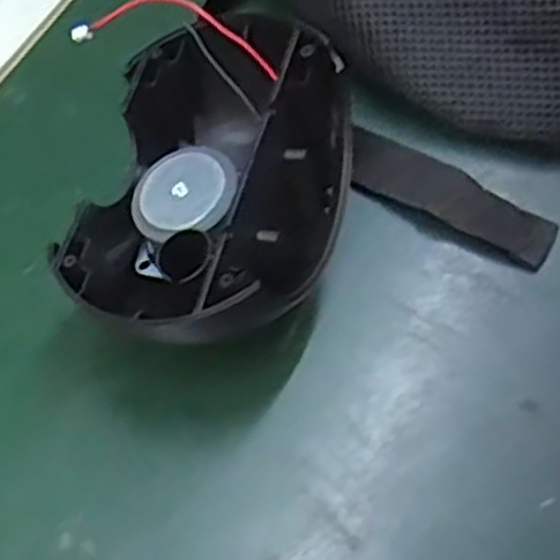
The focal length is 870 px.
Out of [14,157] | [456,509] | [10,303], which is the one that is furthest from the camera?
[14,157]

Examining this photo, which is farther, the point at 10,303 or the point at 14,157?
the point at 14,157

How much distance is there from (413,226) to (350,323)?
57 millimetres

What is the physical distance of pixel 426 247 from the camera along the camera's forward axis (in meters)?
0.39

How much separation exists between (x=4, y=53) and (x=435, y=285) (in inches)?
9.53

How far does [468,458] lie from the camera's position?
0.34 metres

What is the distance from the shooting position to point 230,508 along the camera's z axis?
0.32 metres

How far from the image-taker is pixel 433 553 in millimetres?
316

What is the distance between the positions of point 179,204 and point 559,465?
17.6cm

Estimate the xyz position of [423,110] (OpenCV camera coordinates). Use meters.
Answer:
(0.066, -0.078, 0.412)

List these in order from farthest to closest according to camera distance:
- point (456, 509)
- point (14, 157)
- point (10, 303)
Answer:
point (14, 157) > point (10, 303) > point (456, 509)

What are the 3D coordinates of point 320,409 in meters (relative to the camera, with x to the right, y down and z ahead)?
(0.016, 0.051, 0.343)

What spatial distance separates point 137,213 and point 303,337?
0.08 metres

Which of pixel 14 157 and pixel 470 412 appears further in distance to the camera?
pixel 14 157

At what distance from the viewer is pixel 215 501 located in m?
0.32

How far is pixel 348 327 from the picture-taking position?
14.34 inches

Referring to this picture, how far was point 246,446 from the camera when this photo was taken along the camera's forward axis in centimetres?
33.1

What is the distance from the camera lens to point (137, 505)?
12.48 inches

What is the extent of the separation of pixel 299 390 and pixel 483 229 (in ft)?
0.36

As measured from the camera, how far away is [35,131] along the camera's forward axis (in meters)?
0.42

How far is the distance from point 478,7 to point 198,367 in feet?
0.67

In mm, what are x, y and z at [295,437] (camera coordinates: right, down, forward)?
(6, 61, 335)

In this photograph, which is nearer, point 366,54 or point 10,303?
point 10,303
